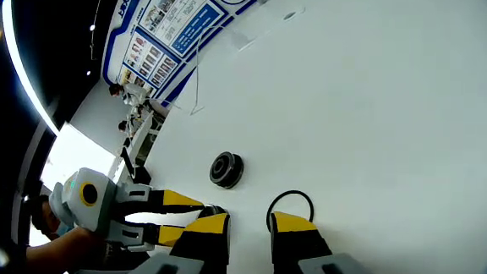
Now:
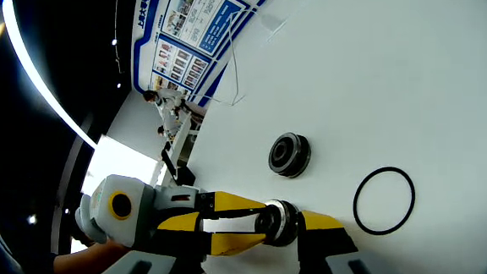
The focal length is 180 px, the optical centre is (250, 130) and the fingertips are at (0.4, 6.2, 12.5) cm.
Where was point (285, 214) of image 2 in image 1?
[220, 214]
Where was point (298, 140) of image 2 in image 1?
[232, 159]
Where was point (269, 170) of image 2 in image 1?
[209, 180]
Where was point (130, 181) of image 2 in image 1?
[98, 175]
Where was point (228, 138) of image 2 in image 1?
[182, 146]
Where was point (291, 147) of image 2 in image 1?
[227, 164]
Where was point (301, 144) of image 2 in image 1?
[235, 162]
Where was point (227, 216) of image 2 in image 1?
[173, 212]
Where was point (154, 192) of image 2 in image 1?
[115, 186]
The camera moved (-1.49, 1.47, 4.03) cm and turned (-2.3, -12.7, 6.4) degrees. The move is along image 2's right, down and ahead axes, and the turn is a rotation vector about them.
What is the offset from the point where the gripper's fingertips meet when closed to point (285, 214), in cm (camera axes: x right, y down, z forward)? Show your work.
In image 1: (220, 214)
Lens distortion: too large to triangulate
Estimated depth ≈ 12.6 cm
Right of the camera ≈ 2.7 cm
Down from the camera ≈ 6.5 cm
From the fingertips = (right, down, depth) - fingertips = (2.7, 6.5, 12.6) - (0.4, 6.2, 12.5) = (2.3, 0.3, 0.1) cm
If I closed now, would that point be between the fingertips? maybe
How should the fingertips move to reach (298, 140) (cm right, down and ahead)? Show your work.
In image 1: (232, 159)
Lens distortion: small
Corrected for the turn = (232, 159) rotated by (2.3, 12.7, -6.4) degrees = (275, 151)
Disparity in x = 275 - 298 = -23 px
Pixels from centre = 275 - 250 = 25 px
Depth = (focal length × move right - pixels from centre × move ahead) / disparity = (180 × (-1.49) - 25 × 4.03) / (-23) = (-268.2 - 100.75) / (-23) = -368.95 / (-23) = 16.0 cm
Right of the camera ≈ 4.4 cm
Down from the camera ≈ 1.0 cm
From the fingertips = (right, down, depth) - fingertips = (4.4, 1.0, 16.0) - (0.4, 6.2, 12.5) = (4.0, -5.2, 3.5) cm
If I closed now, would that point be between the fingertips? no
